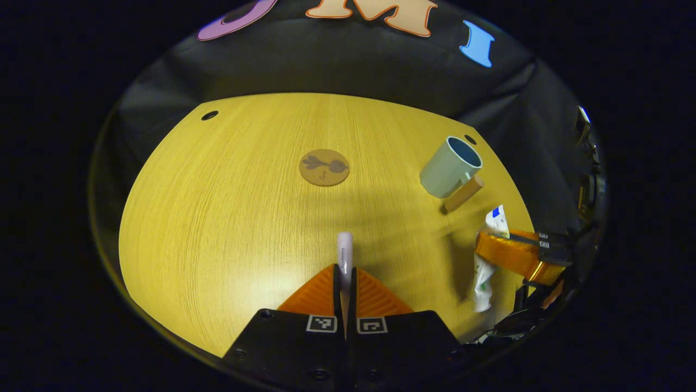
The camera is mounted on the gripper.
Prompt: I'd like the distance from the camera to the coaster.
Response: 0.283 m.

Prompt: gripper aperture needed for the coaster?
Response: 0.085 m.

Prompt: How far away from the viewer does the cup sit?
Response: 0.218 m.

